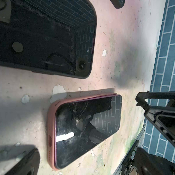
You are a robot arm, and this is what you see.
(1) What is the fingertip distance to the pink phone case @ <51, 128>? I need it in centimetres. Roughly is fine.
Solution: Distance is 4 centimetres.
